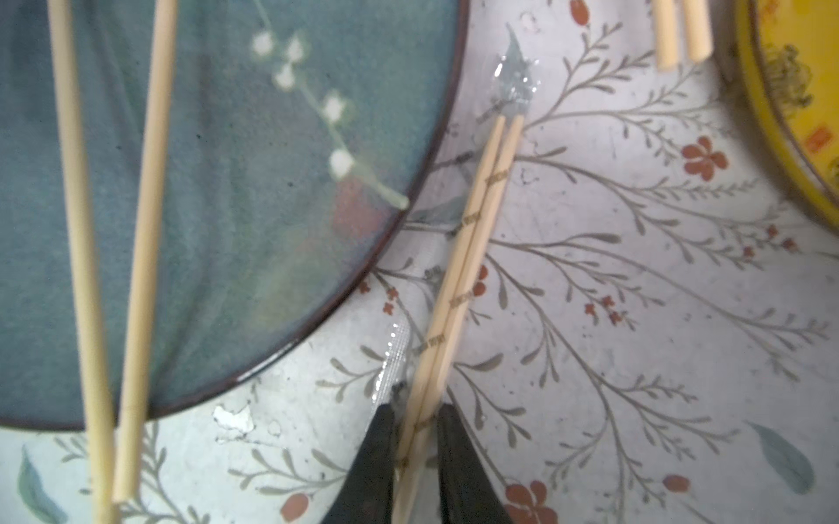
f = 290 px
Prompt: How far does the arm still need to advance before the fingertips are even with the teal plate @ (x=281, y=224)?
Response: 1.9 centimeters

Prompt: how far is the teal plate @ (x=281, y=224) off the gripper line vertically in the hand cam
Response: up by 5.7 centimeters

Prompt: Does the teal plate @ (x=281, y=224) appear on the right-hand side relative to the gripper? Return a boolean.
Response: false

